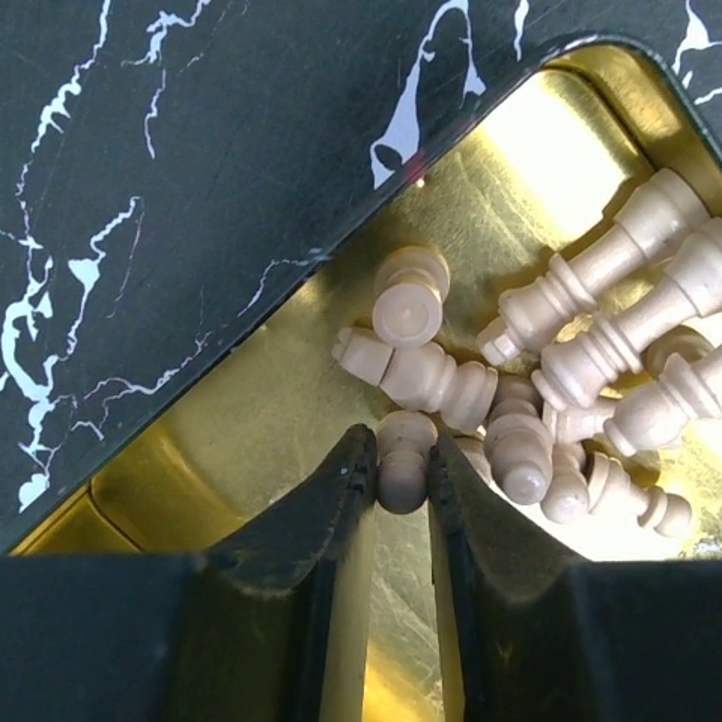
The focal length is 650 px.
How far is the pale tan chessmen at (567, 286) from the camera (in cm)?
13.2
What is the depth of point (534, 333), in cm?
14.0
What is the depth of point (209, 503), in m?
0.179
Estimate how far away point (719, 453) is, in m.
0.166
